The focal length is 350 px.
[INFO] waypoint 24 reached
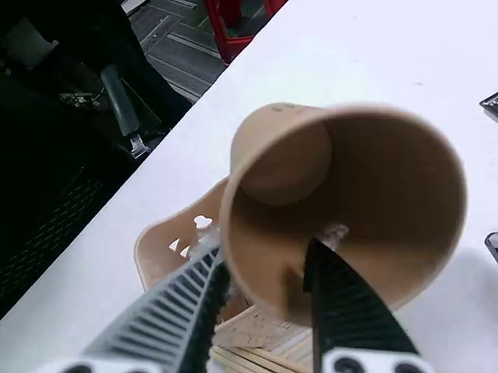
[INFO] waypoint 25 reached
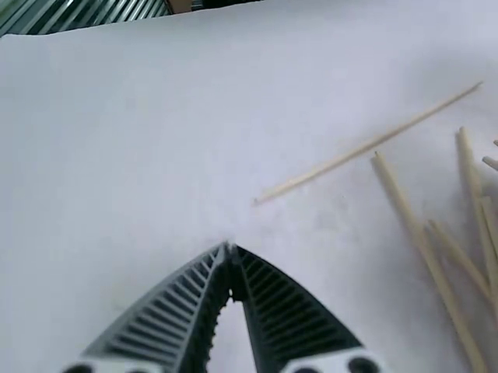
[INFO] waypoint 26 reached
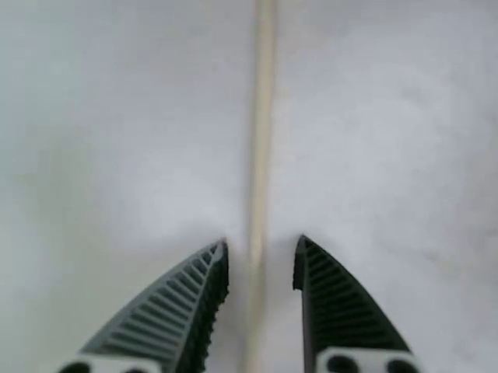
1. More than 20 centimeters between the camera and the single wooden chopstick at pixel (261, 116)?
Nope
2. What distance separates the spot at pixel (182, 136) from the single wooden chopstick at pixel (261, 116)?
2.7 centimeters
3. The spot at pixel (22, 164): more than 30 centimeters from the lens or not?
Nope
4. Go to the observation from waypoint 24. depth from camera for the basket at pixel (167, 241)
22.9 centimeters
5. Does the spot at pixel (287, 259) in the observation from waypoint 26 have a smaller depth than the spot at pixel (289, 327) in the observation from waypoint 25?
Nope
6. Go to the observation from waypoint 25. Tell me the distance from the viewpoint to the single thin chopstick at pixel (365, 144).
24.4 centimeters
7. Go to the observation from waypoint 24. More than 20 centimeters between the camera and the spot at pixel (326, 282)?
Nope
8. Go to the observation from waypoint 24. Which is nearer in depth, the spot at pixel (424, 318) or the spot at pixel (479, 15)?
The spot at pixel (424, 318)
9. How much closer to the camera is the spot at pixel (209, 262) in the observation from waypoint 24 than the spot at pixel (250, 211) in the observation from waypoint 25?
11.4 centimeters
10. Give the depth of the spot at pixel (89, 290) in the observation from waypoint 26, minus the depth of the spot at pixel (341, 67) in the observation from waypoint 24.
-28.1 centimeters
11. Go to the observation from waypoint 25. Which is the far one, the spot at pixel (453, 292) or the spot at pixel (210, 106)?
The spot at pixel (210, 106)
